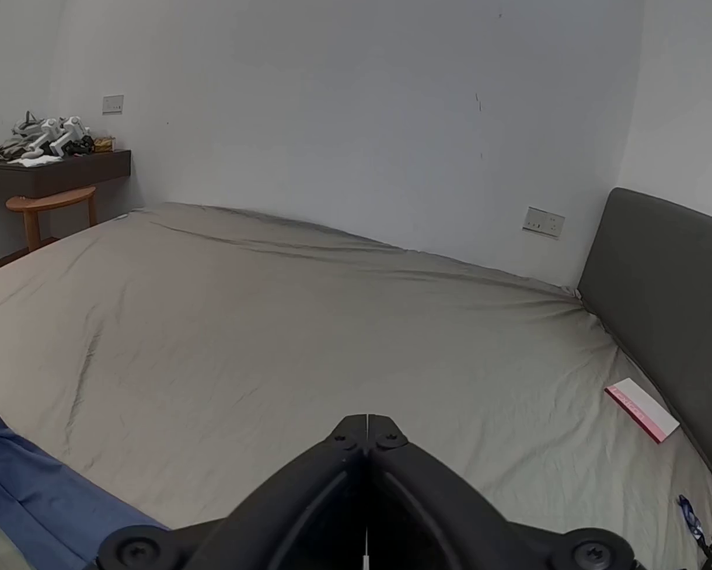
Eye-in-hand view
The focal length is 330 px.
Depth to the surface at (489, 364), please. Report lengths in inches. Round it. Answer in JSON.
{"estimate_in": 28}
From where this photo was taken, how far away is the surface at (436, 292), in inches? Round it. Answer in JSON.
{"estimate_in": 40}
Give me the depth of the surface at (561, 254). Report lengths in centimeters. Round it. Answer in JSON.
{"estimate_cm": 126}
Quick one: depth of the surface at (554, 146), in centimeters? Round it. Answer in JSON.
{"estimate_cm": 109}
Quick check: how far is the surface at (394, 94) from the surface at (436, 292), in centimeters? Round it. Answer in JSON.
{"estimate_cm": 77}
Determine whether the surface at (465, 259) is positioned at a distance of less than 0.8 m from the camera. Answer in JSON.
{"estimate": false}
